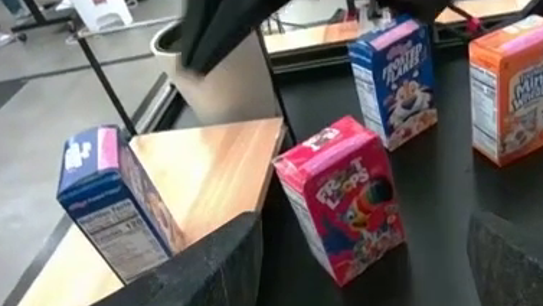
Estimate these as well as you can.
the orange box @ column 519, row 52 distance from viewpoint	385 mm
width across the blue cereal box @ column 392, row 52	82 mm
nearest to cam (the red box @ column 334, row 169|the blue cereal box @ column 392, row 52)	the red box
